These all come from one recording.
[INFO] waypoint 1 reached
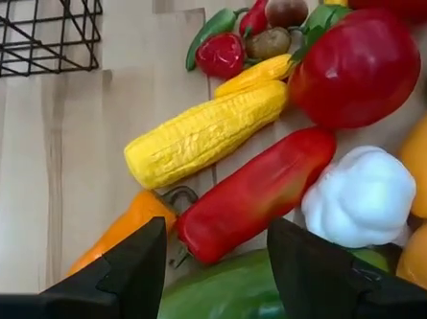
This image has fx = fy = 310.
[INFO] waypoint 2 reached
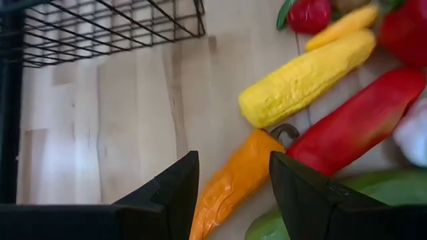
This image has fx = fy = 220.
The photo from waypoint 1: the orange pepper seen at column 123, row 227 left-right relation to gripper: left
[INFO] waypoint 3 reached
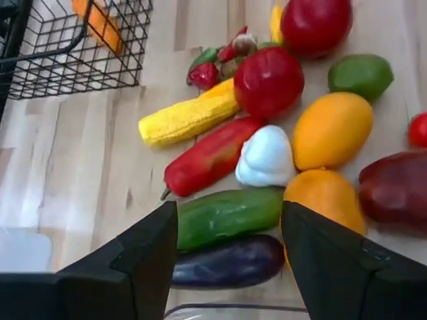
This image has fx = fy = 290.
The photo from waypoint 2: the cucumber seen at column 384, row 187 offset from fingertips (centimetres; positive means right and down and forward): 10.3, 3.5, 2.4
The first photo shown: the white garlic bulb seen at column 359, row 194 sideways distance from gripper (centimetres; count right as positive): 7.5
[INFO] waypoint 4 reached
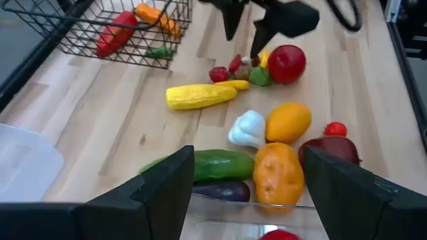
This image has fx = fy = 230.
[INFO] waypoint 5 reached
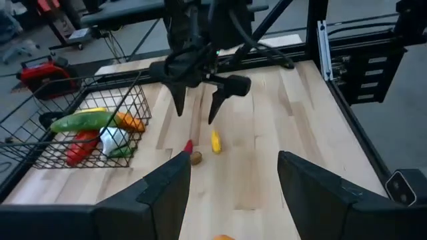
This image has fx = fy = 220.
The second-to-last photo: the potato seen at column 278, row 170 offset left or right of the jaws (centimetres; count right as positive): 5.1
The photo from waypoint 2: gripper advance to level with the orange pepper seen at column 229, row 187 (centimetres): 4.7
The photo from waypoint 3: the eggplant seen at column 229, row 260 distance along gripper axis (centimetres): 11.1
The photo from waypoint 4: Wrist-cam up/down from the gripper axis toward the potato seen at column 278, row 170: down
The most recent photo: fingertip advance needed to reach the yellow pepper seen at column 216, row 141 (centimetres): 30.6
